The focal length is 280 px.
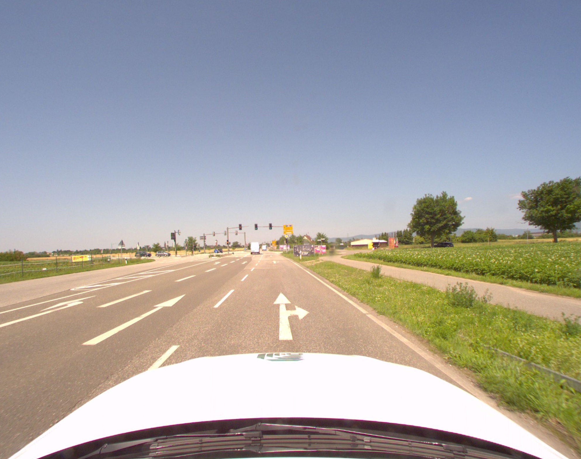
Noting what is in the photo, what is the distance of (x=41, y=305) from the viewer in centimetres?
755

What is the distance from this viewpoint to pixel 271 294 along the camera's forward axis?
29.2 ft

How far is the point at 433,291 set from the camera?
28.3 ft

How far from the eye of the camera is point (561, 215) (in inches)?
2168

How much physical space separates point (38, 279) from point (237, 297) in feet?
57.5

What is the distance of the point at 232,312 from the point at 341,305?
275 cm

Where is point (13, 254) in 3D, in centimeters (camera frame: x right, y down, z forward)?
(-6834, 615, 6584)

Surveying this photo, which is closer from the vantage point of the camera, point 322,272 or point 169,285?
point 169,285

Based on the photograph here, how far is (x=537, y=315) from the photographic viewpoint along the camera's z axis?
6089 millimetres

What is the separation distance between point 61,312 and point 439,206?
62981 millimetres

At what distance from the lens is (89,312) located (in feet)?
21.8

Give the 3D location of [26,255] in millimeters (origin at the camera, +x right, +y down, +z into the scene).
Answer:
(-66482, 6499, 67120)

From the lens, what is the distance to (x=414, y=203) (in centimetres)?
5881

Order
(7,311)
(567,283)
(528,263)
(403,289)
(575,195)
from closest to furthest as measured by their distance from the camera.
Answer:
(7,311) → (403,289) → (567,283) → (528,263) → (575,195)

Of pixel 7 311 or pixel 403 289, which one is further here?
pixel 403 289

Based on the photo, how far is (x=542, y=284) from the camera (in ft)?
33.8

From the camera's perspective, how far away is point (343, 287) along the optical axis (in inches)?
396

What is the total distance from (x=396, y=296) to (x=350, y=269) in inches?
401

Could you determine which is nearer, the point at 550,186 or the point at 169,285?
the point at 169,285

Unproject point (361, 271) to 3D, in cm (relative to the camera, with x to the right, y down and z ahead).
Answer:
(408, 247, 1660)

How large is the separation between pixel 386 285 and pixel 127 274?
16.2 meters

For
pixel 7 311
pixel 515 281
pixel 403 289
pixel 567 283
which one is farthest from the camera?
pixel 515 281

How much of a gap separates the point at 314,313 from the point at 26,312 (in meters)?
7.27
